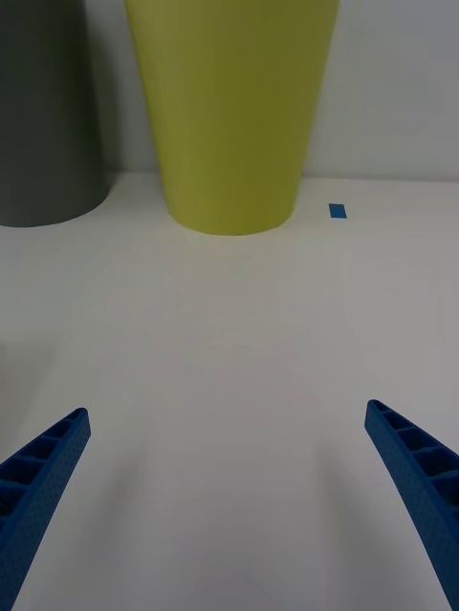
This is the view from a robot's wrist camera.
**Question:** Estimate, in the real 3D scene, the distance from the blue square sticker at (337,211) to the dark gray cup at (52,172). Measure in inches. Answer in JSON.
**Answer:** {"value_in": 13.0}

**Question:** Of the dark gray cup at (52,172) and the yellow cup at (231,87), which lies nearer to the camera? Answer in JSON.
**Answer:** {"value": "yellow cup"}

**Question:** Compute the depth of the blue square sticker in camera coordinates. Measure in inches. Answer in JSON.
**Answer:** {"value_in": 18.2}

